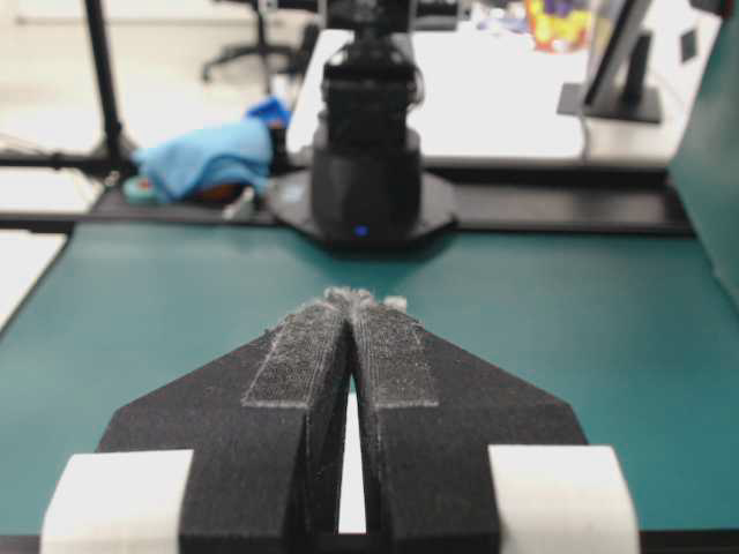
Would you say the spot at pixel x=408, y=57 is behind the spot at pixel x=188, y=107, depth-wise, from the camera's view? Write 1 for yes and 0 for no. 0
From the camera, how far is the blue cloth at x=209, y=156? About 34.4 inches.
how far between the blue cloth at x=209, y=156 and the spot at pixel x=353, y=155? About 8.3 inches.
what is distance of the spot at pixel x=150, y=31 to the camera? About 176.8 inches.
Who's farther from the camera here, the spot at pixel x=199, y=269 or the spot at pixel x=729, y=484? The spot at pixel x=199, y=269.
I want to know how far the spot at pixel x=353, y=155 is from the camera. About 29.4 inches.
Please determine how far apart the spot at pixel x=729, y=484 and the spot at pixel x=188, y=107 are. About 121.2 inches.
